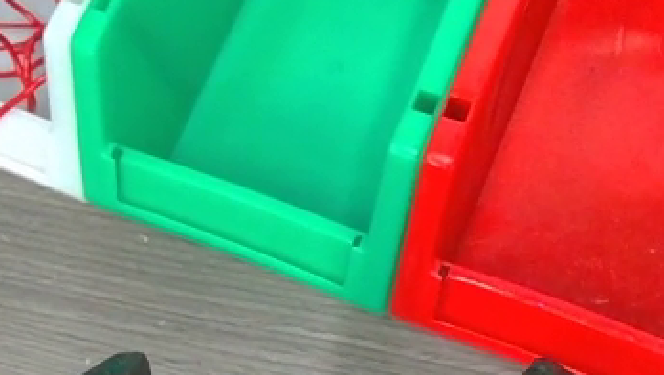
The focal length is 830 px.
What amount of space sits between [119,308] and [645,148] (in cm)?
21.1

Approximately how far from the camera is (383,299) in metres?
0.272

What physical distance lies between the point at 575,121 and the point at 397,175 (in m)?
0.103

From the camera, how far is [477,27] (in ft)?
0.823

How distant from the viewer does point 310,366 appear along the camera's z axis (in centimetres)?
30.5

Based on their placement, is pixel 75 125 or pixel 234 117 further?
pixel 234 117

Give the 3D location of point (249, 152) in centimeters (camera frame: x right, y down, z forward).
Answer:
(-3.3, -1.3, 33.5)

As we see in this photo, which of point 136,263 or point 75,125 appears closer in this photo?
point 75,125

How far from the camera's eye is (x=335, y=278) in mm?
278

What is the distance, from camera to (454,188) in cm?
25.2

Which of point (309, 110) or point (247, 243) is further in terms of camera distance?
point (309, 110)

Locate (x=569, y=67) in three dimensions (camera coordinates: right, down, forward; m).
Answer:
(0.092, -0.045, 0.324)

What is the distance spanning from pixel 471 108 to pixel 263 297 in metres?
0.120

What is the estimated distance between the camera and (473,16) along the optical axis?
0.253 metres

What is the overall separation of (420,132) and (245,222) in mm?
74

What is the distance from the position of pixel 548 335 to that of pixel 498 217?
0.063 m

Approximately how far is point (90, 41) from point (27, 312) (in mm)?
123

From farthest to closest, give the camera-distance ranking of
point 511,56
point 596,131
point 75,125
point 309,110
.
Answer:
point 309,110
point 596,131
point 75,125
point 511,56

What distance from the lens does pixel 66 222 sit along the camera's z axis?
1.122ft

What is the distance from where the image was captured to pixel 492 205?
1.019 ft

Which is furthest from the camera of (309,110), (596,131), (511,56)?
(309,110)

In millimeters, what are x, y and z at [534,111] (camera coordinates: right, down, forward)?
(78, -28, 320)

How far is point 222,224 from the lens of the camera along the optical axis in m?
0.289
